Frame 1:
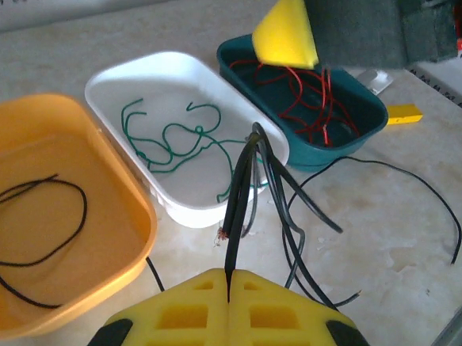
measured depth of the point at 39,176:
14.0 in
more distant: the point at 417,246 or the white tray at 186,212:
the point at 417,246
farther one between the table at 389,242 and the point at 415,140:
the point at 415,140
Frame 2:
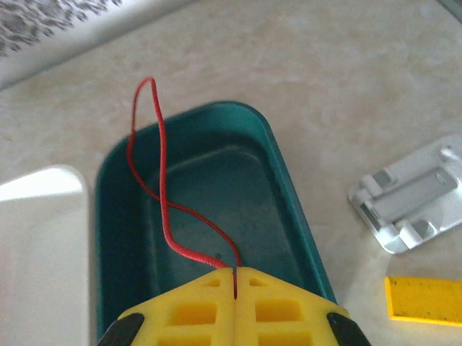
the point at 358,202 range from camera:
9.3 in
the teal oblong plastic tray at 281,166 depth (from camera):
8.4 in
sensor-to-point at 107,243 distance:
9.2 in
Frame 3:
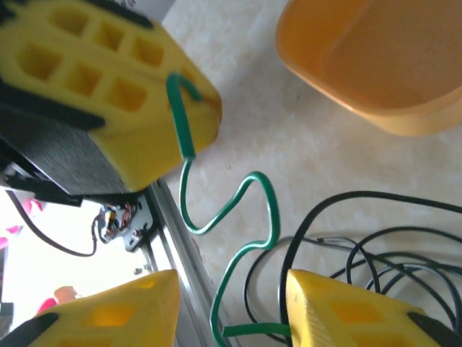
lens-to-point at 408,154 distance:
8.2 in
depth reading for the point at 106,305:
2.8 in
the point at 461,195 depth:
7.2 in
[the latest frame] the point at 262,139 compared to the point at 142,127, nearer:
the point at 142,127
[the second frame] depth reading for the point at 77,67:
17.4 in
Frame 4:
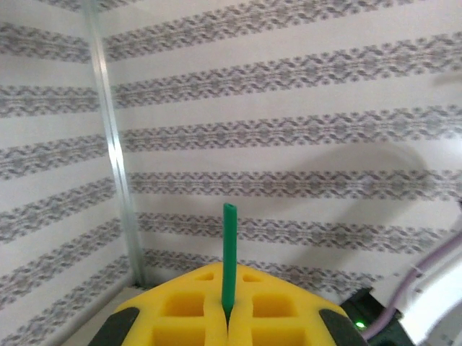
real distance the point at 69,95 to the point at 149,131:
9.1 in
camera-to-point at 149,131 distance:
33.0 in
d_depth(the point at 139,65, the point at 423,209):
6.9 in
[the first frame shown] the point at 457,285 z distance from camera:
14.0 in
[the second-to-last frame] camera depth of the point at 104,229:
17.0 in
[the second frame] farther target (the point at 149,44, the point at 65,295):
the point at 149,44
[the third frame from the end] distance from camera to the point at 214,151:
11.9 in
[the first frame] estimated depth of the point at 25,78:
17.7 in
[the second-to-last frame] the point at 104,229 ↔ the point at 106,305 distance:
15.8 in
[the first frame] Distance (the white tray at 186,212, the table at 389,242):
9.9 in
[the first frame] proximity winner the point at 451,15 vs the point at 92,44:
the point at 451,15
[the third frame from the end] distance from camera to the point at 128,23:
17.7 in
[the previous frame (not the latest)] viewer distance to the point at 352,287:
3.0 in
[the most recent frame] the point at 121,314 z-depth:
2.4 in
